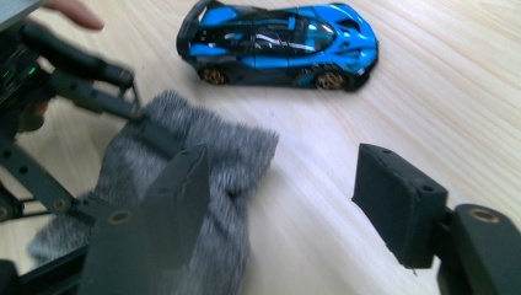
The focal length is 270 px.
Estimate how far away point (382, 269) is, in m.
0.145
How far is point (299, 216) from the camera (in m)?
0.165
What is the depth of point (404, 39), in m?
0.210
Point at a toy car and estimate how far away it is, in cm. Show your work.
Location: (305, 46)
Edges: (177, 42), (377, 47)
Size in the image = √((377 - 177)² + (47 - 42)²) = 200 px
Real size ≈ 15.0 cm
Distance = focal length · real size / size in the image = 270 · 15.0 / 200 = 20.2 cm
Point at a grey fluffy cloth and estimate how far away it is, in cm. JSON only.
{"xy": [241, 145], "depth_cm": 16.9}
